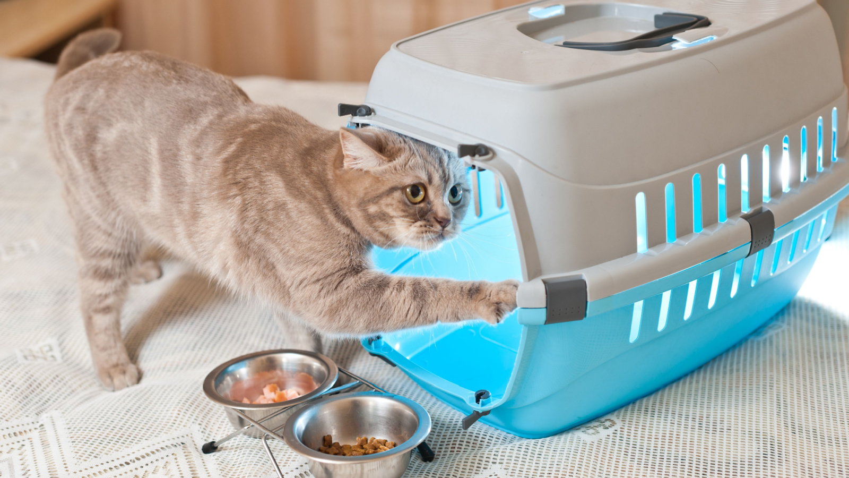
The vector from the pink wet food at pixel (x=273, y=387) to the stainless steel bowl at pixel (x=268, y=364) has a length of 3.2 cm.
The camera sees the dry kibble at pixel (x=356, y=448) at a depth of 79.1 cm.
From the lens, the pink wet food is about 88.5 cm away.
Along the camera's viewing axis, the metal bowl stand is 83.7 cm out.
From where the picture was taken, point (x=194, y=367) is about 98.0 cm away.
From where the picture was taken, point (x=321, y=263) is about 82.1 cm away.
